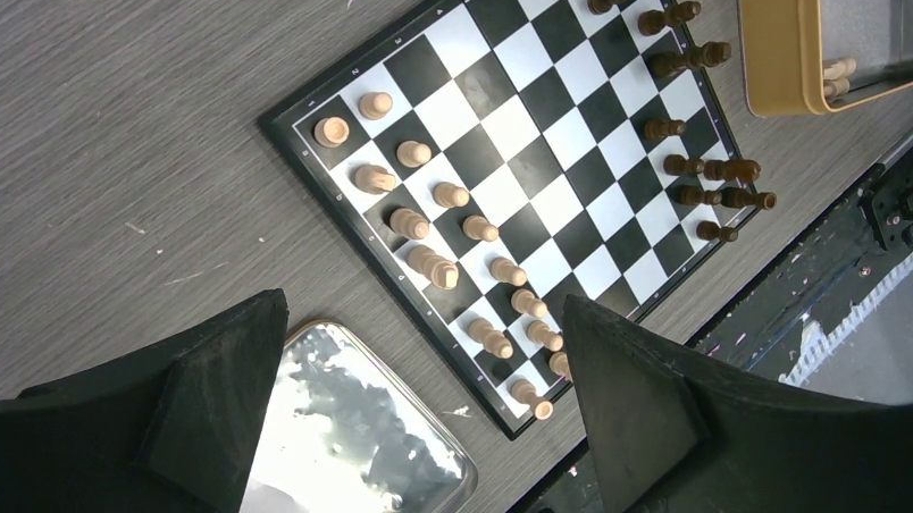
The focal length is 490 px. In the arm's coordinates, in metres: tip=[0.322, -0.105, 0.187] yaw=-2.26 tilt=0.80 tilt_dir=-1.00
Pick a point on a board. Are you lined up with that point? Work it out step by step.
Board: pixel (522, 87)
Where the gripper would land if lowered vertically: (345, 240)
Offset right in the image ≈ 0.114 m
Offset up in the image ≈ 0.096 m
Image right, in the arm's axes = (cos(yaw), sin(yaw)) = (cos(-2.26), sin(-2.26)) = (-0.636, -0.772)
Image up, in the arm's axes = (-sin(yaw), cos(yaw)) = (0.772, -0.636)
Move = offset right × image right + offset up × image up = 0.114 × (-0.636, -0.772) + 0.096 × (0.772, -0.636) = (0.002, -0.149) m
Target = tip + move = (0.322, -0.105) + (0.002, -0.149) = (0.324, -0.254) m
Length of the move = √(0.002² + (-0.149)²) = 0.149 m
Lined up (within 0.02 m)? 0.149 ≥ 0.02, so no
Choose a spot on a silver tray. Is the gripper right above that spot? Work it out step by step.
Silver tray: pixel (359, 453)
Where the gripper would land if lowered vertically: (345, 240)
Offset right in the image ≈ 0.007 m
Offset up in the image ≈ -0.150 m
Image right, in the arm's axes = (cos(yaw), sin(yaw)) = (cos(-2.26), sin(-2.26)) = (-0.636, -0.772)
Image up, in the arm's axes = (-sin(yaw), cos(yaw)) = (0.772, -0.636)
Move = offset right × image right + offset up × image up = 0.007 × (-0.636, -0.772) + (-0.150) × (0.772, -0.636) = (-0.120, 0.090) m
Target = tip + move = (0.322, -0.105) + (-0.120, 0.090) = (0.202, -0.015) m
Length of the move = √((-0.120)² + 0.090²) = 0.150 m
Lined up (within 0.02 m)? 0.150 ≥ 0.02, so no
